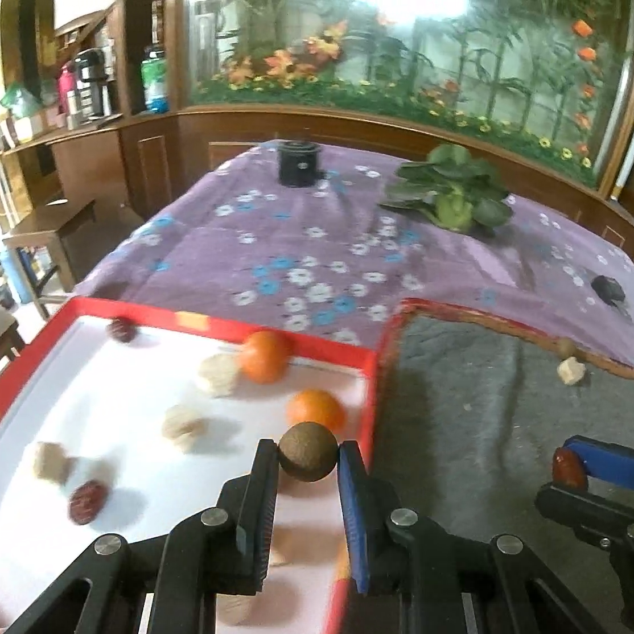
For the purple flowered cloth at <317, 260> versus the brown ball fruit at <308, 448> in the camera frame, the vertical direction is up.
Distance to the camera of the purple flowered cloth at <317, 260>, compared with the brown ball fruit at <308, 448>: farther.
